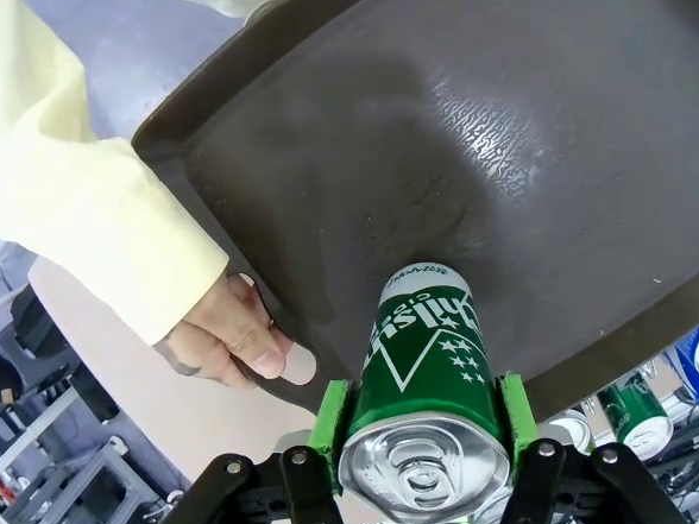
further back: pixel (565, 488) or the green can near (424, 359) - the green can near (424, 359)
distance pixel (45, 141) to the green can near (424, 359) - 19.9 cm
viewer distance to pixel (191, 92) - 21.0 cm
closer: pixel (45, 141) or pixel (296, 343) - pixel (45, 141)
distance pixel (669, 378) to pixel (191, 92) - 56.4 cm
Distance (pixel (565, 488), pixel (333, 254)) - 19.5 cm
